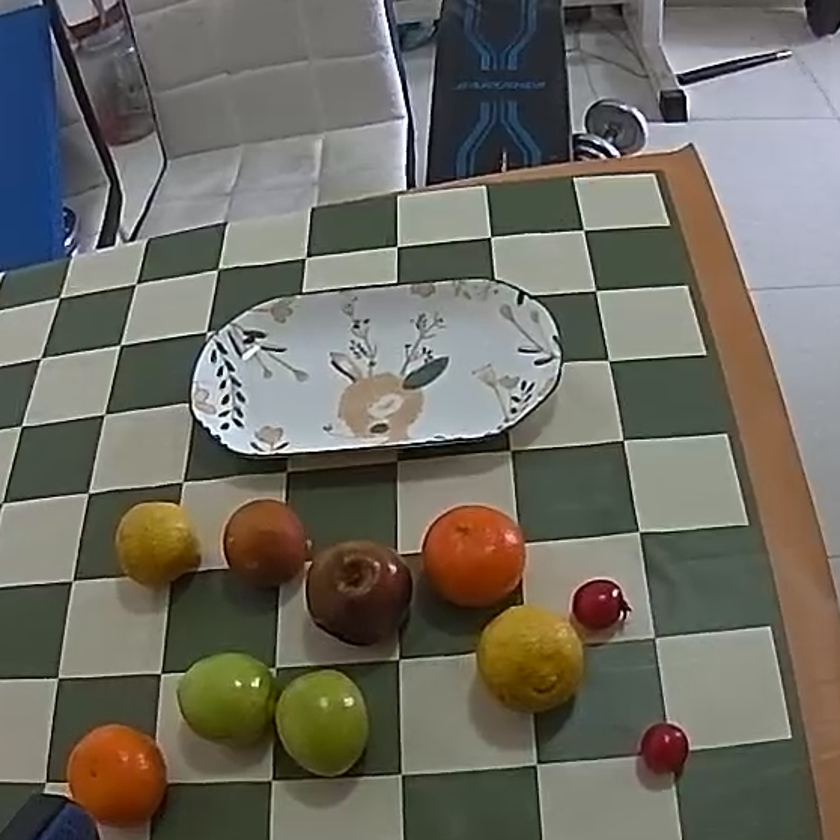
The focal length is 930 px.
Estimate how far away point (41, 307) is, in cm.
75.1
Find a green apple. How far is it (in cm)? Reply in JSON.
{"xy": [321, 720], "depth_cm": 49.9}
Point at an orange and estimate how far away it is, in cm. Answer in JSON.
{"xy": [112, 766], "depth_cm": 49.1}
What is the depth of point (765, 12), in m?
2.213
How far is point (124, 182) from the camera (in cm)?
140.6
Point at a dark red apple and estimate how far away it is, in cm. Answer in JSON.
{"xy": [362, 583], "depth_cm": 52.8}
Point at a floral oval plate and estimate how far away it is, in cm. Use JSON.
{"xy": [404, 366], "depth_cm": 66.5}
